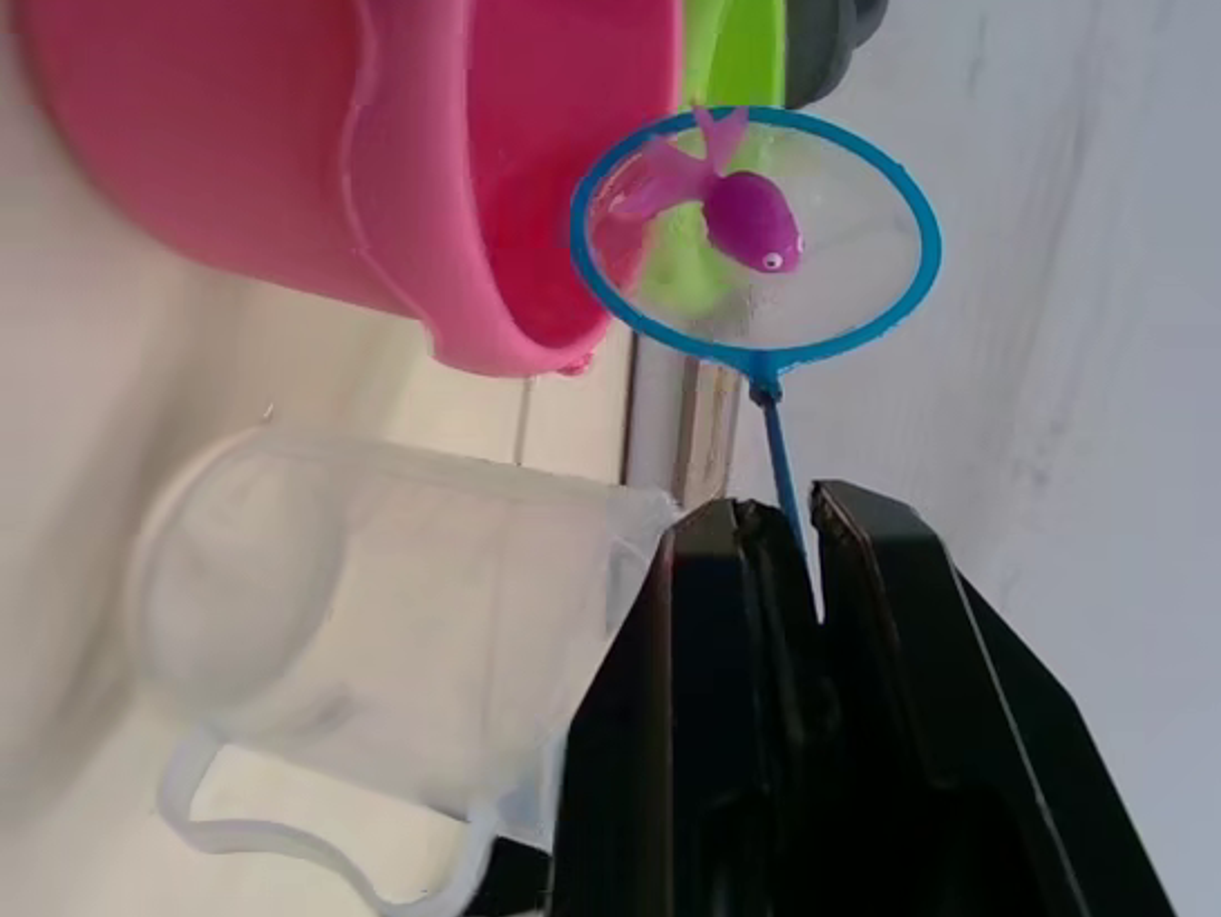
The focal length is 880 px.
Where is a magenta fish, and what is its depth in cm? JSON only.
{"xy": [745, 211], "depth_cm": 17.5}
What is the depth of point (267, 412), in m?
0.243
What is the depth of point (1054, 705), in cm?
6.4
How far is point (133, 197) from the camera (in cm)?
18.9
